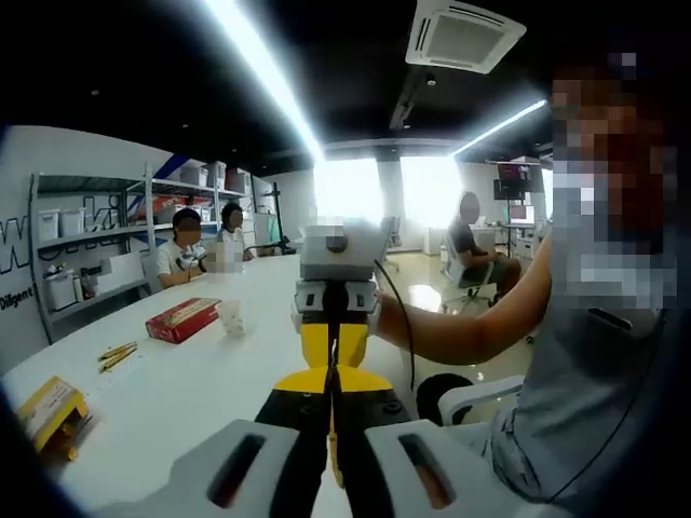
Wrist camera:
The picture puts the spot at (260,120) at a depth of 3.01 m.
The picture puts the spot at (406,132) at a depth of 4.03 m.
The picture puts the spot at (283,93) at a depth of 2.16 m.
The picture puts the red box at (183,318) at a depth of 0.52 m.
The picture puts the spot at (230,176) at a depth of 4.03 m.
